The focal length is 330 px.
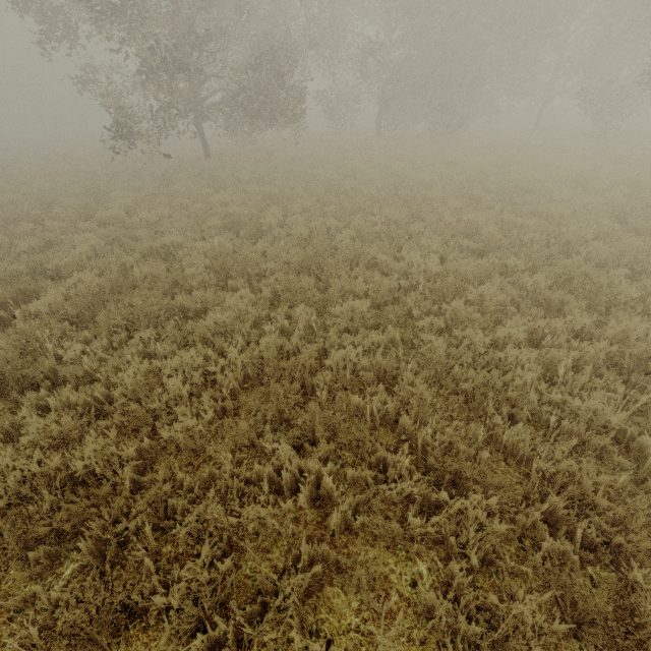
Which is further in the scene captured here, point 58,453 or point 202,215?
point 202,215

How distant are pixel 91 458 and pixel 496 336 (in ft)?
17.4

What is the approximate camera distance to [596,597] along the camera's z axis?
211cm

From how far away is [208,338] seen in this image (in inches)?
211

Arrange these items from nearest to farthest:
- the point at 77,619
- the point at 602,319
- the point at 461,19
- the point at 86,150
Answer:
1. the point at 77,619
2. the point at 602,319
3. the point at 461,19
4. the point at 86,150

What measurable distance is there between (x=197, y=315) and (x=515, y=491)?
5.62 metres

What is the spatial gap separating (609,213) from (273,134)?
25794 mm

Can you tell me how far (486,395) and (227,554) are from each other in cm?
325

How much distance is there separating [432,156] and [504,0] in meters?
9.57

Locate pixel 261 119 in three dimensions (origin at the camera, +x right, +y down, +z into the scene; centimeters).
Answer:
(-373, -1208, 1909)

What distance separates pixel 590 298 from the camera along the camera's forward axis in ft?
18.8

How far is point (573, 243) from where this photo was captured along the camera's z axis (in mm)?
7418

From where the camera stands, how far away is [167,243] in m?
8.49

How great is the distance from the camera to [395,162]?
16.4m

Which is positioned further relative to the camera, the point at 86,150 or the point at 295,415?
the point at 86,150

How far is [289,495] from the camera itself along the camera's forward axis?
335cm

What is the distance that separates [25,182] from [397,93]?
74.6ft

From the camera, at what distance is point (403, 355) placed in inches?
203

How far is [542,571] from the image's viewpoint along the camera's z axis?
244 centimetres

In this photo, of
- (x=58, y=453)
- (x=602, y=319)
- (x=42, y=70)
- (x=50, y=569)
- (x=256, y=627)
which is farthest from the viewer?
(x=42, y=70)

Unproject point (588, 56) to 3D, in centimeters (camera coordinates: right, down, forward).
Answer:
(1717, -1756, 2125)

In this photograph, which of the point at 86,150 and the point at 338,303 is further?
the point at 86,150
